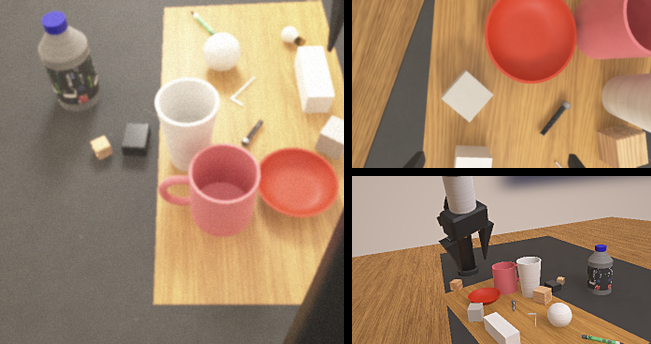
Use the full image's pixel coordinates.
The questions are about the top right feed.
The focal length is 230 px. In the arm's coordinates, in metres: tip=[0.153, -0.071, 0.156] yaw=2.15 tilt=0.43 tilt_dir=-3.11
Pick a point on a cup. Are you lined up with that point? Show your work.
Cup: at (644, 101)
Spot straight below the gripper: (474, 111)
Gap right in the picture ≈ 0.156 m
Gap up in the picture ≈ 0.010 m
Picture right, in the arm's axes = (cos(yaw), sin(yaw)) = (cos(2.15), sin(2.15)) = (-0.547, 0.837)
Picture up, in the arm's axes = (-sin(yaw), cos(yaw)) = (-0.837, -0.547)
Move = gap right * picture right + gap up * picture up = 0.156 * (-0.547, 0.837) + 0.010 * (-0.837, -0.547) = (-0.094, 0.125) m
Target = tip + move = (0.153, -0.071) + (-0.094, 0.125) = (0.059, 0.054) m
Length of the move = sqrt((-0.094)^2 + 0.125^2) = 0.156 m
Lined up (within 0.02 m)? 0.156 >= 0.02, so no
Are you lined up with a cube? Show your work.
Cube: at (466, 96)
Spot straight below the gripper: (474, 111)
Gap right in the picture ≈ -0.007 m
Gap up in the picture ≈ 0.014 m
Picture right, in the arm's axes = (cos(yaw), sin(yaw)) = (cos(2.15), sin(2.15)) = (-0.547, 0.837)
Picture up, in the arm's axes = (-sin(yaw), cos(yaw)) = (-0.837, -0.547)
Move = gap right * picture right + gap up * picture up = -0.007 * (-0.547, 0.837) + 0.014 * (-0.837, -0.547) = (-0.008, -0.014) m
Target = tip + move = (0.153, -0.071) + (-0.008, -0.014) = (0.145, -0.085) m
Length of the move = sqrt((-0.008)^2 + (-0.014)^2) = 0.016 m
Lined up (within 0.02 m)? 0.016 < 0.02, so yes
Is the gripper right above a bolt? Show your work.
Bolt: at (555, 117)
Spot straight below the gripper: (474, 111)
Gap right in the picture ≈ 0.097 m
Gap up in the picture ≈ -0.016 m
Picture right, in the arm's axes = (cos(yaw), sin(yaw)) = (cos(2.15), sin(2.15)) = (-0.547, 0.837)
Picture up, in the arm's axes = (-sin(yaw), cos(yaw)) = (-0.837, -0.547)
Move = gap right * picture right + gap up * picture up = 0.097 * (-0.547, 0.837) + (-0.016) * (-0.837, -0.547) = (-0.040, 0.090) m
Target = tip + move = (0.153, -0.071) + (-0.040, 0.090) = (0.113, 0.019) m
Length of the move = sqrt((-0.040)^2 + 0.090^2) = 0.098 m
Lined up (within 0.02 m)? 0.098 >= 0.02, so no
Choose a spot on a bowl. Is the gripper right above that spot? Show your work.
Bowl: at (530, 34)
Spot straight below the gripper: (474, 111)
Gap right in the picture ≈ 0.066 m
Gap up in the picture ≈ 0.079 m
Picture right, in the arm's axes = (cos(yaw), sin(yaw)) = (cos(2.15), sin(2.15)) = (-0.547, 0.837)
Picture up, in the arm's axes = (-sin(yaw), cos(yaw)) = (-0.837, -0.547)
Move = gap right * picture right + gap up * picture up = 0.066 * (-0.547, 0.837) + 0.079 * (-0.837, -0.547) = (-0.102, 0.012) m
Target = tip + move = (0.153, -0.071) + (-0.102, 0.012) = (0.051, -0.059) m
Length of the move = sqrt((-0.102)^2 + 0.012^2) = 0.103 m
Lined up (within 0.02 m)? 0.103 >= 0.02, so no
